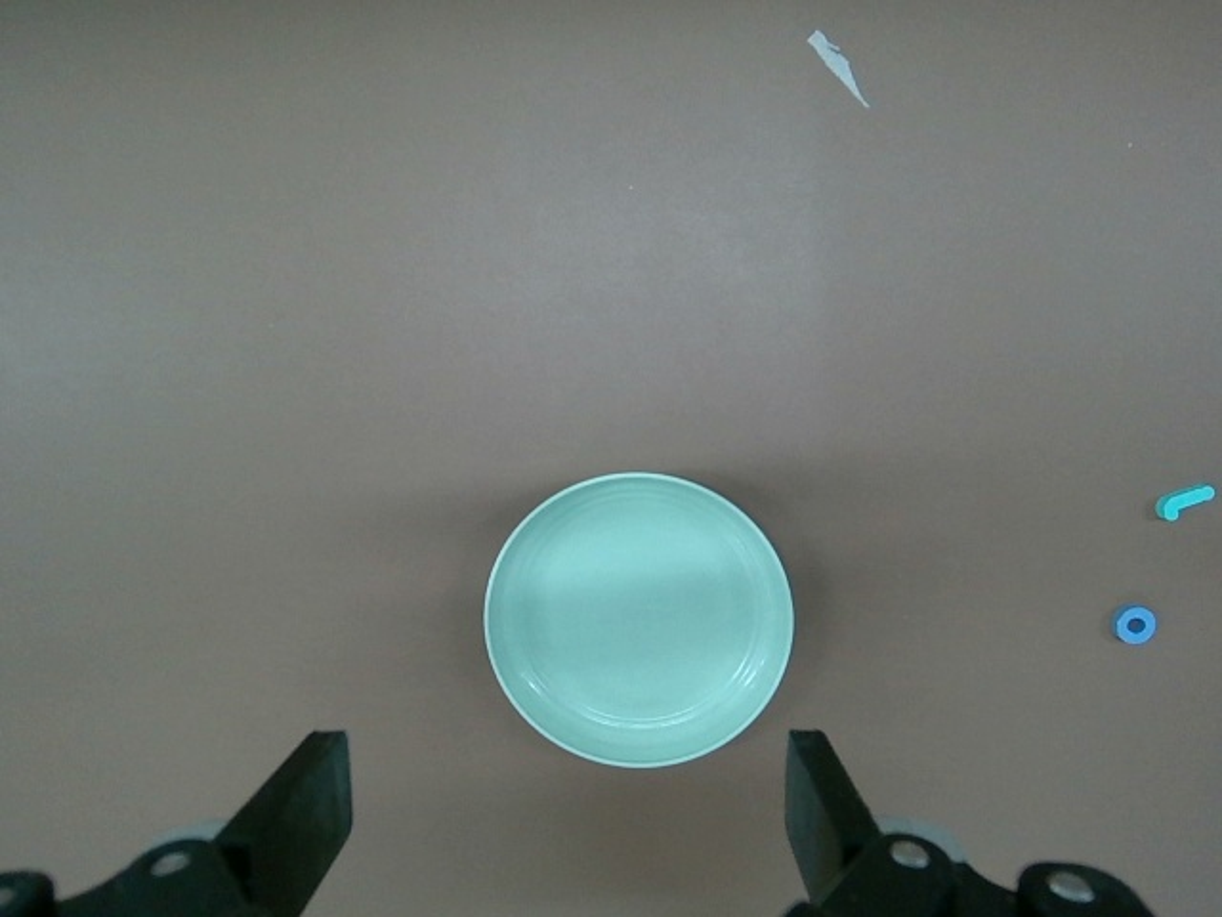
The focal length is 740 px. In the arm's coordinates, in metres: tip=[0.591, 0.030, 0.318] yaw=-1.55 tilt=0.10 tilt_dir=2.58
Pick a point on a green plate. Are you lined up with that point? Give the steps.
Green plate: pixel (638, 610)
Spot straight below the gripper: (628, 481)
Error right in the image ≈ 0.005 m
Error up in the image ≈ -0.089 m
Image right, in the arm's axes = (cos(yaw), sin(yaw)) = (cos(-1.55), sin(-1.55)) = (0.021, -1.000)
Image up, in the arm's axes = (-sin(yaw), cos(yaw)) = (1.000, 0.021)
Move = error right × image right + error up × image up = 0.005 × (0.021, -1.000) + (-0.089) × (1.000, 0.021) = (-0.089, -0.007) m
New position = tip + move = (0.591, 0.030) + (-0.089, -0.007) = (0.502, 0.023) m
Length of the move = √((-0.089)² + (-0.007)²) = 0.089 m
Lined up (within 0.02 m)? 0.089 ≥ 0.02, so no
